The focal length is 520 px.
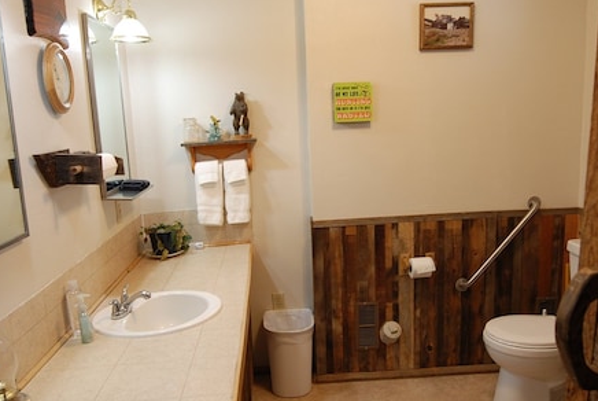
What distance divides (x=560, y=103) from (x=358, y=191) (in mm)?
1237

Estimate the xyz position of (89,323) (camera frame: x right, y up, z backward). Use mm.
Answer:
(-725, -427, -1790)

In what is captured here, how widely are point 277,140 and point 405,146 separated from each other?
73cm

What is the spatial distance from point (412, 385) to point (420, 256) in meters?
0.76

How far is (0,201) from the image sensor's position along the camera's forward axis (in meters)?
1.46

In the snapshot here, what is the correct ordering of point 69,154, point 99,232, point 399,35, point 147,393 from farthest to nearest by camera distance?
point 399,35 → point 99,232 → point 69,154 → point 147,393

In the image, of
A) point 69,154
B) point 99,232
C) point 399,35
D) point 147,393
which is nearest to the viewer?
point 147,393

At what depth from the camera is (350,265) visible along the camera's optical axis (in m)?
3.03

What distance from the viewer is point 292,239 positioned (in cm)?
314

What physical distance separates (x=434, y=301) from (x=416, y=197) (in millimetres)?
633

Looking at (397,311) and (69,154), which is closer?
(69,154)

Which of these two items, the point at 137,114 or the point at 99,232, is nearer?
the point at 99,232

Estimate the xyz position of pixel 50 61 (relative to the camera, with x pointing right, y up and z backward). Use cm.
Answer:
(-87, 48, -184)

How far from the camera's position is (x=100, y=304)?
2120 millimetres

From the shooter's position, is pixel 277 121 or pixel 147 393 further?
pixel 277 121

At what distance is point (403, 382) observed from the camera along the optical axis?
10.0 feet

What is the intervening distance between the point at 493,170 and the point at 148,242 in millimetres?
2000

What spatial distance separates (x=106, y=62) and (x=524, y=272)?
8.43ft

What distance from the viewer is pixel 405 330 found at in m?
3.09

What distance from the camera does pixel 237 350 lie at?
65.1 inches

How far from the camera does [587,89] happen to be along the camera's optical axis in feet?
9.74

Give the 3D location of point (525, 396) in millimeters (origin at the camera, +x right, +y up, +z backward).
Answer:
(1138, -982, -2598)

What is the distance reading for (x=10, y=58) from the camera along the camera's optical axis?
1.59 m
